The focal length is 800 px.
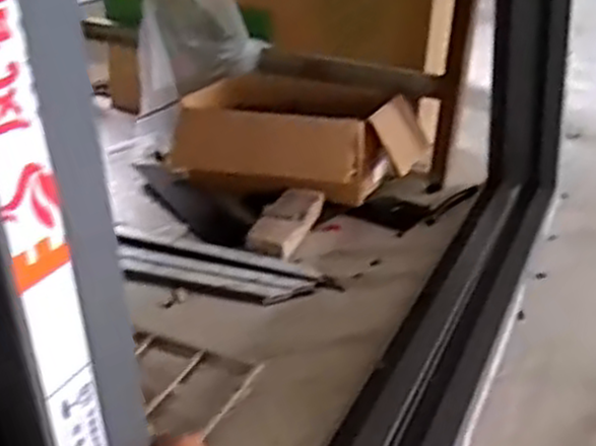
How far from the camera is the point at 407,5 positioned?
1.584m

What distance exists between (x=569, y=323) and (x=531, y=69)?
0.484 m

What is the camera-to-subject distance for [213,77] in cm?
177.7

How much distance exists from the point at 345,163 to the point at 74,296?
1229mm

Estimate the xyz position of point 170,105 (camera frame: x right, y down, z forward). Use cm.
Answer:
(-27.8, -25.4, 172.9)

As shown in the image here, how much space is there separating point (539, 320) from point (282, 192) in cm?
52.1

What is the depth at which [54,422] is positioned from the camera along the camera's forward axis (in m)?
0.245

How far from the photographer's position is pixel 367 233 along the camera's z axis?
4.886 ft

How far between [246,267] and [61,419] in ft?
3.510

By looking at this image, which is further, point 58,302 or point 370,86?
point 370,86

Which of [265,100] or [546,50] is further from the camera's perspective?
[265,100]

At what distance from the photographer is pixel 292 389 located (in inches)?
39.88

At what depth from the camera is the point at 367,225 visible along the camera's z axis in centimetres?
151.2

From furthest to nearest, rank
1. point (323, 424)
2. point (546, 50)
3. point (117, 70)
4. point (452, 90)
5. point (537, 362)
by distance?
point (117, 70) > point (452, 90) > point (546, 50) > point (537, 362) > point (323, 424)

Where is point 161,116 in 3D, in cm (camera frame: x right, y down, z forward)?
(-29.7, -23.3, 173.7)

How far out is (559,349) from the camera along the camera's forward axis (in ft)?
3.840

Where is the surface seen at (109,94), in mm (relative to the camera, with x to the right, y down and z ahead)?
(-474, -322, 1998)

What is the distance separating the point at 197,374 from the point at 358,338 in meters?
0.226

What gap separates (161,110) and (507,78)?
28.72 inches

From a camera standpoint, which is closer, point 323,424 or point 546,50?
point 323,424

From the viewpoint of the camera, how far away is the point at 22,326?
22.8 centimetres

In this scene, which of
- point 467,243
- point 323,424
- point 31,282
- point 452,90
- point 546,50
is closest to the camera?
point 31,282

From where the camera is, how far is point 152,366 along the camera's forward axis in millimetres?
1052
